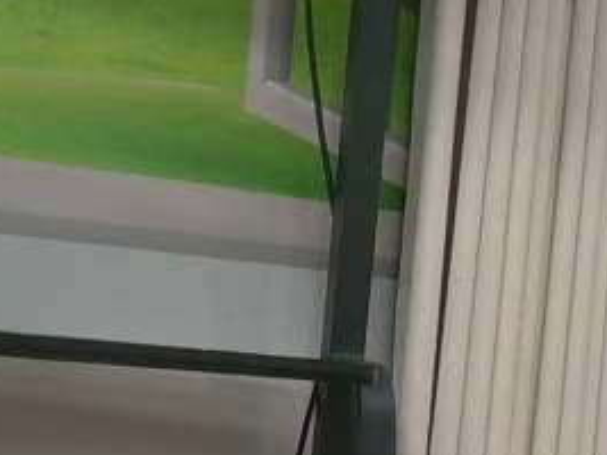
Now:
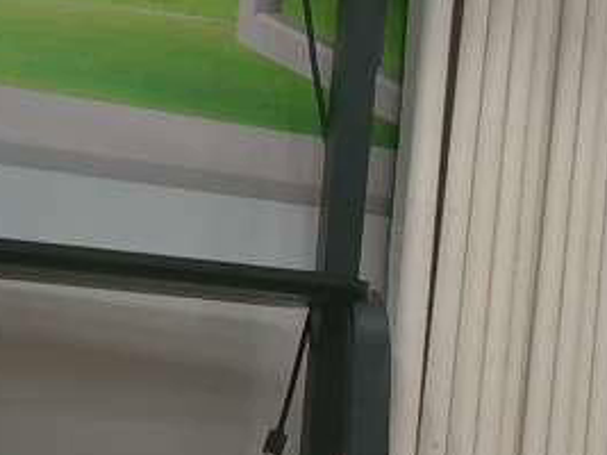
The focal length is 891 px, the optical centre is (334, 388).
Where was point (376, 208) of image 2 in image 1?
[383, 270]
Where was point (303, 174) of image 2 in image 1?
[311, 238]
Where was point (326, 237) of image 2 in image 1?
[333, 304]
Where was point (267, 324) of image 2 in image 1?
[275, 387]
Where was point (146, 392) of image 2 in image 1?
out of view
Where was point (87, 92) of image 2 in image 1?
[98, 163]
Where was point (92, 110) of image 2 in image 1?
[102, 180]
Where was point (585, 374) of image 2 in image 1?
[589, 438]
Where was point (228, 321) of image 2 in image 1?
[236, 385]
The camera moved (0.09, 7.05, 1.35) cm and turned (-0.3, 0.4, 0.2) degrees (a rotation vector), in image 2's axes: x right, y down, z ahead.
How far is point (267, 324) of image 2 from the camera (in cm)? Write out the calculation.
Match in image 1: (275, 387)
Lens distortion: small
Without the rotation = (275, 387) rotated by (0.3, -0.4, -0.2) degrees = (269, 383)
Disparity in y = 383 - 324 = 59 px
Pixels from centre = 383 - 388 = -5 px
Depth = (focal length · move down - pixels from centre · move ahead) / disparity = (891 · 7.05 - (-5) · 1.35) / 59 = (6281.55 - (-6.75)) / 59 = 6288.3 / 59 = 106.6 cm
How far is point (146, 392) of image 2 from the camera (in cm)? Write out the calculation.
Match in image 1: out of view, so can't triangulate
Estimated depth ≈ 103.4 cm
